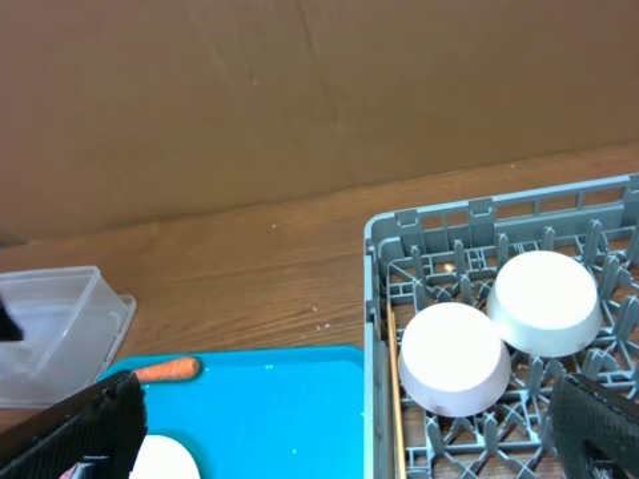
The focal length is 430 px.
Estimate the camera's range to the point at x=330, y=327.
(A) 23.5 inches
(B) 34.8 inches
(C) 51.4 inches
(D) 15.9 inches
(A) 23.5 inches

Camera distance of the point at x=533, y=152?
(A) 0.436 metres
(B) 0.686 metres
(B) 0.686 metres

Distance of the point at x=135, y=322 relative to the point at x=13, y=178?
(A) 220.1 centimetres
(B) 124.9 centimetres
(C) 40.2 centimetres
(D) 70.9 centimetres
(C) 40.2 centimetres

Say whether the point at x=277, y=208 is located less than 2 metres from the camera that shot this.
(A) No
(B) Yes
(B) Yes

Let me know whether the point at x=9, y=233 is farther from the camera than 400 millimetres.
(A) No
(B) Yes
(B) Yes

